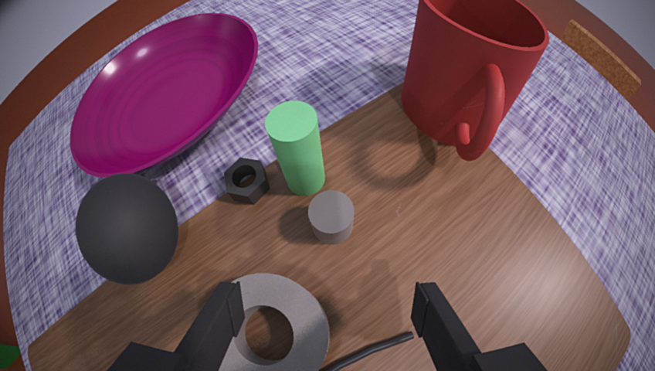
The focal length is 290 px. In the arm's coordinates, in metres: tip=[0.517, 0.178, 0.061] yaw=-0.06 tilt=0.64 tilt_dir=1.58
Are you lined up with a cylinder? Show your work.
Cylinder: pixel (331, 216)
Going straight down, the gripper lands at: (332, 307)
Gap right in the picture ≈ 0.000 m
Gap up in the picture ≈ 0.046 m
Picture right, in the arm's axes = (cos(yaw), sin(yaw)) = (cos(-0.06), sin(-0.06)) = (0.998, -0.060)
Picture up, in the arm's axes = (-sin(yaw), cos(yaw)) = (0.060, 0.998)
Move = gap right × picture right + gap up × picture up = 0.000 × (0.998, -0.060) + 0.046 × (0.060, 0.998) = (0.003, 0.046) m
New position = tip + move = (0.517, 0.178) + (0.003, 0.046) = (0.520, 0.224) m
Length of the move = √(0.003² + 0.046²) = 0.046 m
Lined up (within 0.02 m)? 0.046 ≥ 0.02, so no
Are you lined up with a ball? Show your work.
Ball: pixel (127, 229)
Going straight down, the gripper lands at: (332, 307)
Gap right in the picture ≈ -0.099 m
Gap up in the picture ≈ 0.026 m
Picture right, in the arm's axes = (cos(yaw), sin(yaw)) = (cos(-0.06), sin(-0.06)) = (0.998, -0.060)
Picture up, in the arm's axes = (-sin(yaw), cos(yaw)) = (0.060, 0.998)
Move = gap right × picture right + gap up × picture up = -0.099 × (0.998, -0.060) + 0.026 × (0.060, 0.998) = (-0.097, 0.032) m
New position = tip + move = (0.517, 0.178) + (-0.097, 0.032) = (0.420, 0.210) m
Length of the move = √((-0.097)² + 0.032²) = 0.102 m
Lined up (within 0.02 m)? 0.102 ≥ 0.02, so no
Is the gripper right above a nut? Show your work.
Nut: pixel (242, 171)
Going straight down, the gripper lands at: (332, 307)
Gap right in the picture ≈ -0.059 m
Gap up in the picture ≈ 0.084 m
Picture right, in the arm's axes = (cos(yaw), sin(yaw)) = (cos(-0.06), sin(-0.06)) = (0.998, -0.060)
Picture up, in the arm's axes = (-sin(yaw), cos(yaw)) = (0.060, 0.998)
Move = gap right × picture right + gap up × picture up = -0.059 × (0.998, -0.060) + 0.084 × (0.060, 0.998) = (-0.054, 0.087) m
New position = tip + move = (0.517, 0.178) + (-0.054, 0.087) = (0.463, 0.265) m
Length of the move = √((-0.054)² + 0.087²) = 0.102 m
Lined up (within 0.02 m)? 0.102 ≥ 0.02, so no
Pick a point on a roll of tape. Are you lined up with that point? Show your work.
Roll of tape: pixel (299, 316)
Going straight down, the gripper lands at: (332, 307)
Gap right in the picture ≈ -0.016 m
Gap up in the picture ≈ -0.006 m
Picture right, in the arm's axes = (cos(yaw), sin(yaw)) = (cos(-0.06), sin(-0.06)) = (0.998, -0.060)
Picture up, in the arm's axes = (-sin(yaw), cos(yaw)) = (0.060, 0.998)
Move = gap right × picture right + gap up × picture up = -0.016 × (0.998, -0.060) + (-0.006) × (0.060, 0.998) = (-0.016, -0.005) m
New position = tip + move = (0.517, 0.178) + (-0.016, -0.005) = (0.501, 0.173) m
Length of the move = √((-0.016)² + (-0.005)²) = 0.017 m
Lined up (within 0.02 m)? 0.017 < 0.02, so yes
